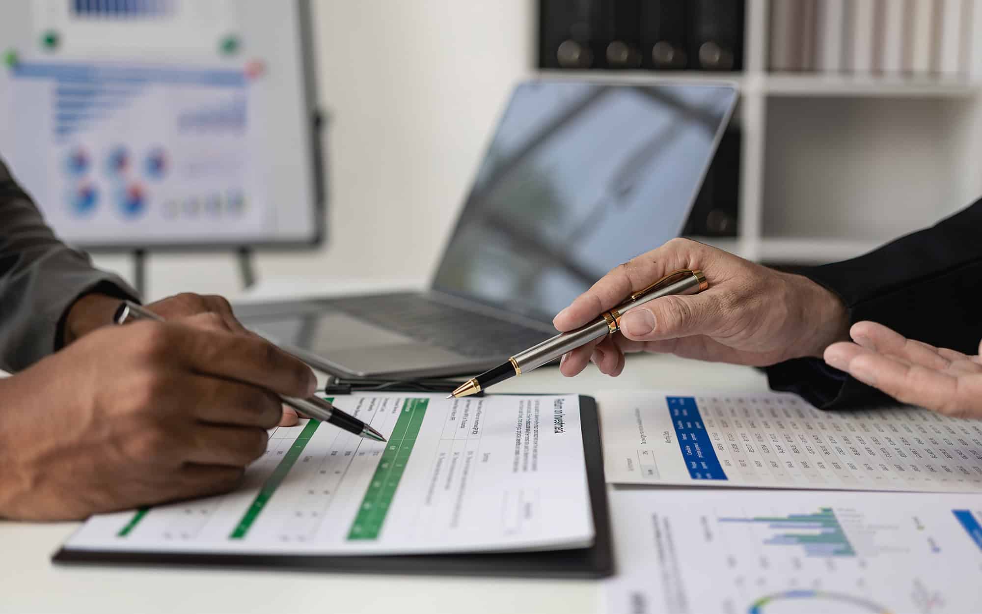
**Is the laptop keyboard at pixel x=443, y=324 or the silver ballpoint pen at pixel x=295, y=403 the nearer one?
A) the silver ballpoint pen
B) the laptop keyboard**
A) the silver ballpoint pen

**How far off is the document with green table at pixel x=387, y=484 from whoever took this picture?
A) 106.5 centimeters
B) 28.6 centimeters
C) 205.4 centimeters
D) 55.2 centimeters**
D) 55.2 centimeters

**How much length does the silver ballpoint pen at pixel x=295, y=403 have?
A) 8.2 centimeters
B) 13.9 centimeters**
B) 13.9 centimeters

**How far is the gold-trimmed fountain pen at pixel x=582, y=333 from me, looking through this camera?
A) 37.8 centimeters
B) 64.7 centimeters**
B) 64.7 centimeters

